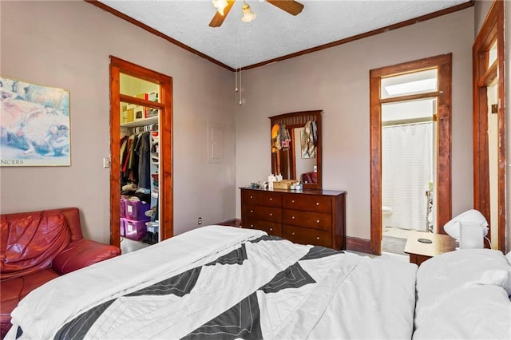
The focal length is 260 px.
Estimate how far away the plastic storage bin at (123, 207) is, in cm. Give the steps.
Edges: (123, 198), (123, 217)
Actual size ≈ 32.0 cm
Size in the image = 217 - 198 = 19 px
Distance from the camera = focal length × actual size / size in the image = 260 × 32.0 / 19 = 437.9 cm
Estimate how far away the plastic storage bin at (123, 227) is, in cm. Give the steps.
Edges: (123, 217), (123, 237)
Actual size ≈ 32.6 cm
Size in the image = 237 - 217 = 20 px
Distance from the camera = focal length × actual size / size in the image = 260 × 32.6 / 20 = 423.8 cm
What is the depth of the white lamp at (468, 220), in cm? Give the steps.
Edges: (443, 228), (488, 228)
Actual size ≈ 31.5 cm
Size in the image = 488 - 443 = 45 px
Distance from the camera = focal length × actual size / size in the image = 260 × 31.5 / 45 = 182.0 cm
